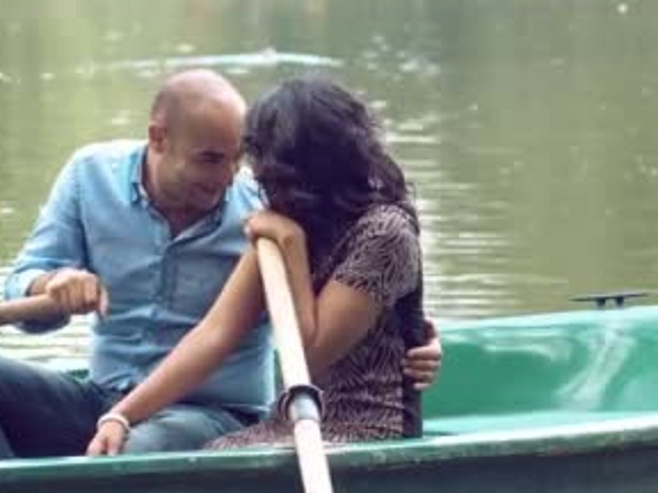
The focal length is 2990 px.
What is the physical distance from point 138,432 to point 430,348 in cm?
65

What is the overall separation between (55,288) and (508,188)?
9916 mm

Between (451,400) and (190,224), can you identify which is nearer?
(190,224)

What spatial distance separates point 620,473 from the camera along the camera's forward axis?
6.48 m

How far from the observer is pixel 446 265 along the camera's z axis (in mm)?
12709

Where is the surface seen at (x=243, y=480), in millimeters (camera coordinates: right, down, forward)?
(-172, 469, 5980)

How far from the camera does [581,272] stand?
12.4m

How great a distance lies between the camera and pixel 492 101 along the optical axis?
23085mm

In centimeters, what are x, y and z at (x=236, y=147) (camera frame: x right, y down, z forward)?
(-20, -21, 635)

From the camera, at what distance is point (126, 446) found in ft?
20.5

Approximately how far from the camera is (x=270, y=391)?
672 centimetres

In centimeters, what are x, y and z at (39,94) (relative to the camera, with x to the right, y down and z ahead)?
(-234, -123, 2414)

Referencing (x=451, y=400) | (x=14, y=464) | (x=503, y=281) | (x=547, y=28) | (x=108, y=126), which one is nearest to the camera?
(x=14, y=464)

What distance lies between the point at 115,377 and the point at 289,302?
74 centimetres

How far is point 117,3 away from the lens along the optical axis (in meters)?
47.2

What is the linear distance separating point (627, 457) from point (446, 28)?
30.5 metres

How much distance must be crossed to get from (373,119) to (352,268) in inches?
12.2

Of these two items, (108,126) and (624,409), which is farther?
(108,126)

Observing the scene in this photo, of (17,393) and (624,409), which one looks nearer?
(17,393)

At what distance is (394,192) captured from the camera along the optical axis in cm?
623

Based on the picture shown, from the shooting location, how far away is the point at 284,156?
6.05m

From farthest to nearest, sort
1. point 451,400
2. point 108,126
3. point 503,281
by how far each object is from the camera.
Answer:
1. point 108,126
2. point 503,281
3. point 451,400

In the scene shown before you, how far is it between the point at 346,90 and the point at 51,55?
80.6 ft
